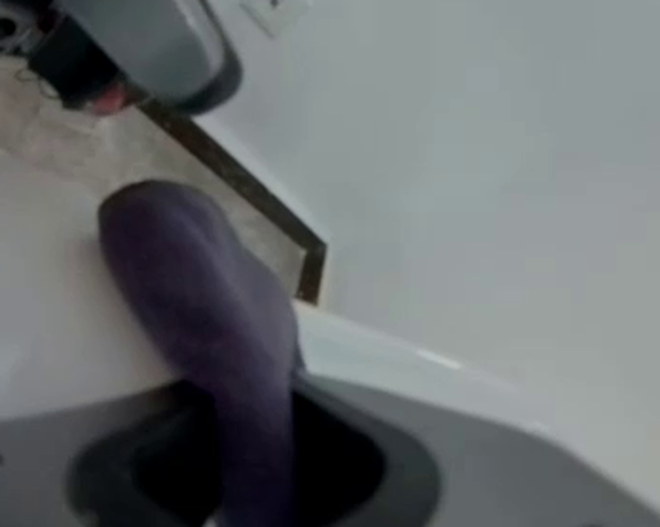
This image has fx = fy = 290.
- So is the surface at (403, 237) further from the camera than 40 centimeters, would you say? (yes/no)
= Yes.
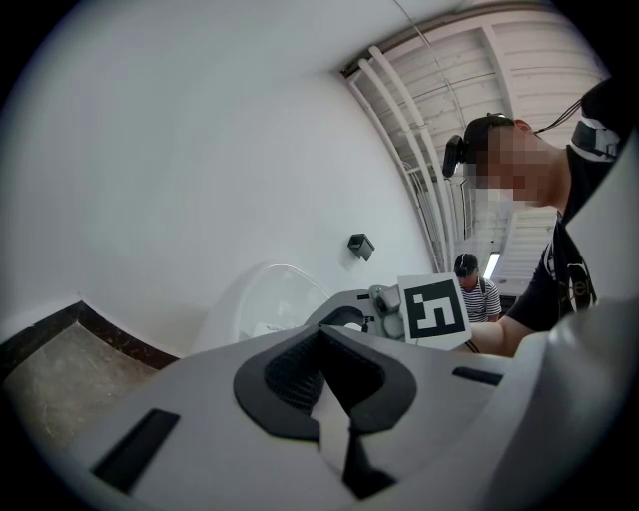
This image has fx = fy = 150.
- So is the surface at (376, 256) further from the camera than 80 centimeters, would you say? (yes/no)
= Yes.
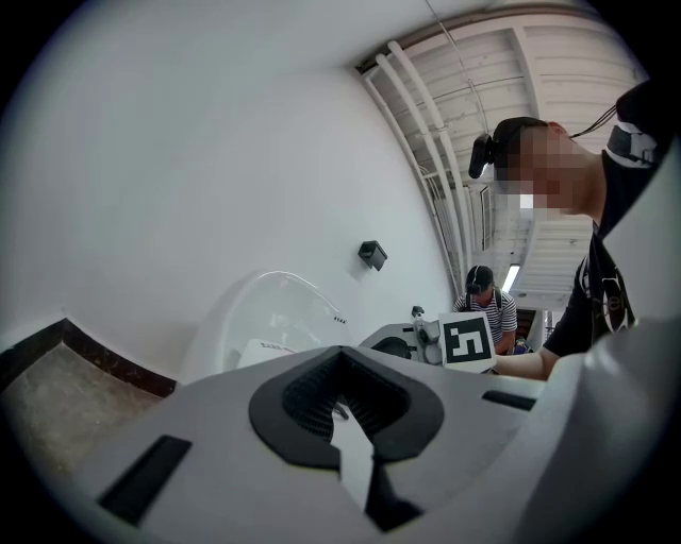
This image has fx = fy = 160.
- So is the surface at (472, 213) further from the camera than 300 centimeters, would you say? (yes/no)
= No.
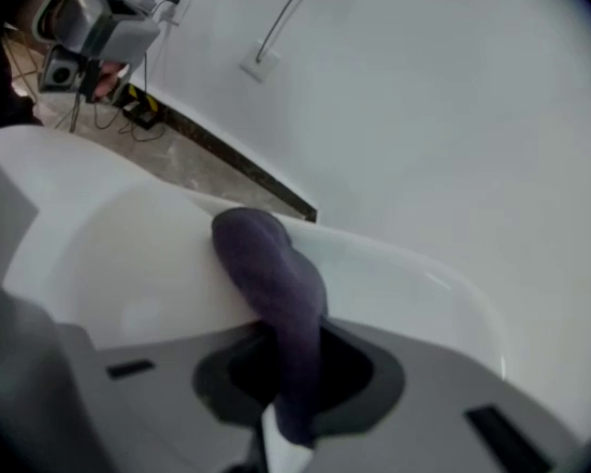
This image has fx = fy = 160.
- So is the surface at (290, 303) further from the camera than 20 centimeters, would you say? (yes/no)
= No.
